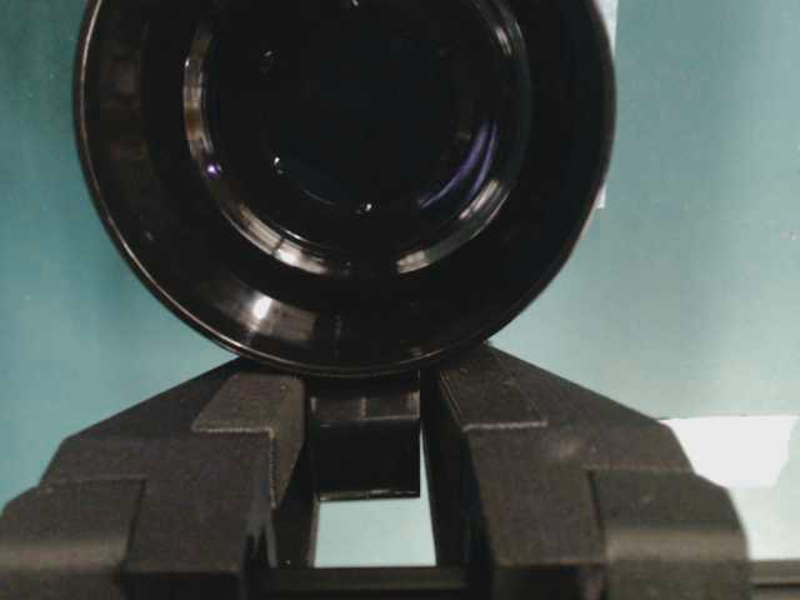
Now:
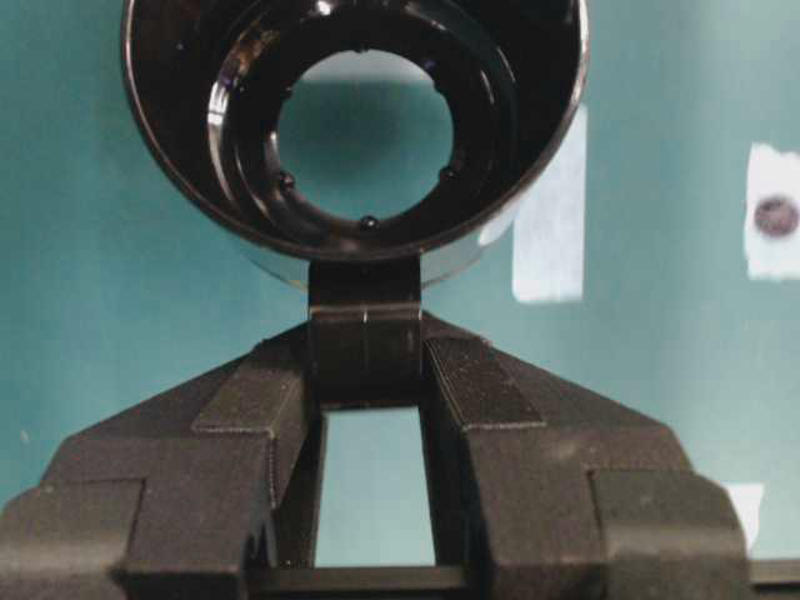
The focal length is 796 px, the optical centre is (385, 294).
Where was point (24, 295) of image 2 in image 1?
out of view
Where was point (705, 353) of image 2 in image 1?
[746, 271]
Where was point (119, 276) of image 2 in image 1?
[56, 192]
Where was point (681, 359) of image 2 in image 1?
[718, 279]
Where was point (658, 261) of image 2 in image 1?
[699, 166]
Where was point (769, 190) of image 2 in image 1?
out of view
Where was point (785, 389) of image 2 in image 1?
out of view
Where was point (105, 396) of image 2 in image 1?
[55, 329]
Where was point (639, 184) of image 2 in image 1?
[683, 71]
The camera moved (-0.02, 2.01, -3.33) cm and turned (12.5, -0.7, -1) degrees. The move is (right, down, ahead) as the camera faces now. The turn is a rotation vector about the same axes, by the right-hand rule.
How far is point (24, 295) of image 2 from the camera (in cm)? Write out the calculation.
Match in image 1: out of view, so can't triangulate
Depth ≈ 21.7 cm
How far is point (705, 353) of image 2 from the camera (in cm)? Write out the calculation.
Match in image 1: (746, 271)
Lens distortion: small
With the camera's turn undone = (746, 271) rotated by (-12.5, 0.7, 1) degrees = (764, 453)
Disparity in y = 453 - 353 = 100 px
Pixels from centre = 453 - 294 = 159 px
Depth = (focal length * move down - pixels from centre * move ahead) / disparity = (796 * 2.01 - 159 * (-3.33)) / 100 = (1599.96 - (-529.47)) / 100 = 2129.43 / 100 = 21.3 cm
